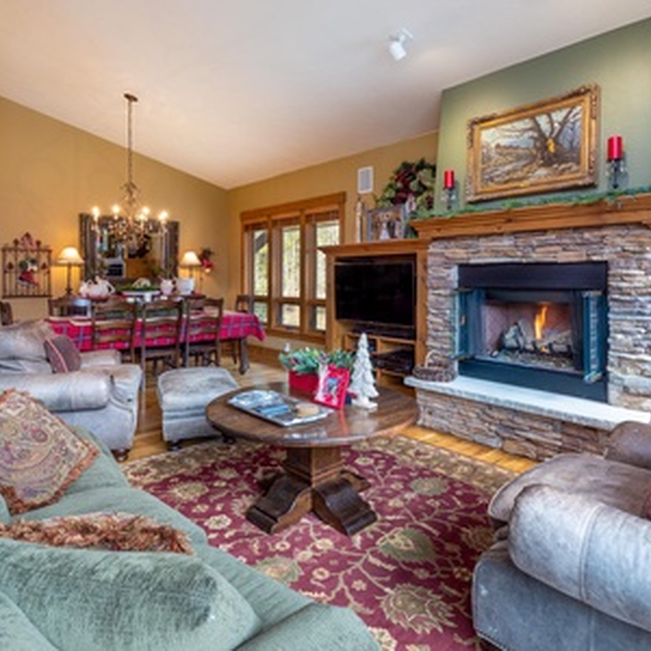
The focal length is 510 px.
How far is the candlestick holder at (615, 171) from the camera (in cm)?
324.0
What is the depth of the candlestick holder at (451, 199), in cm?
421.1
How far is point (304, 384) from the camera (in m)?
3.000
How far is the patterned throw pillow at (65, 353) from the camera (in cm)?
330.1
